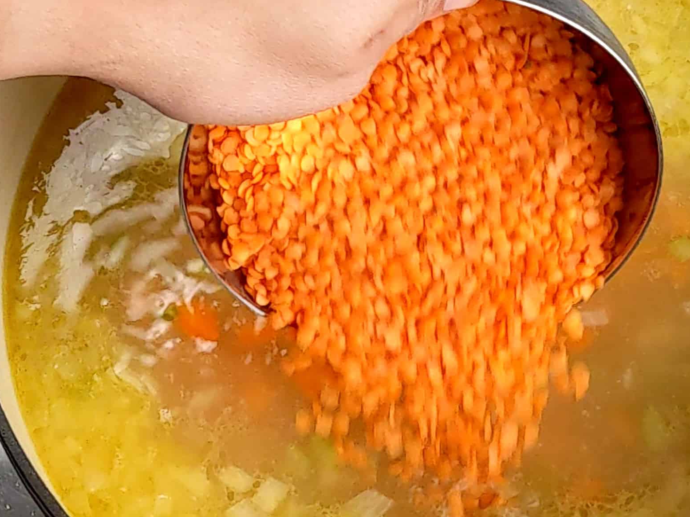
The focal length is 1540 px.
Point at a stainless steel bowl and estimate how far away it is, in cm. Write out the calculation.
Location: (615, 75)
Edges: (182, 213), (636, 79)
Size in pixels = sqrt((636 - 182)^2 + (213 - 79)^2) = 473 px
Physical size: about 11.8 cm
Depth = focal length * physical size / size in pixels = 1540 * 11.8 / 473 = 38.4 cm
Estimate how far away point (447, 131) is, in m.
0.382
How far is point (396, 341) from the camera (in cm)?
38.8
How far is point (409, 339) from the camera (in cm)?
39.0
